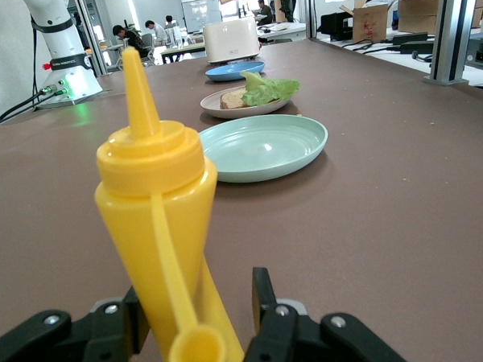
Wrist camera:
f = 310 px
hand lateral shift for the yellow squeeze bottle: 0.5 in to the left.
pre-approach TCP alignment for the mint-green plate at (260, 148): 2.4 in to the right / 2.3 in up.
end effector to the mint-green plate axial: 11.4 in.
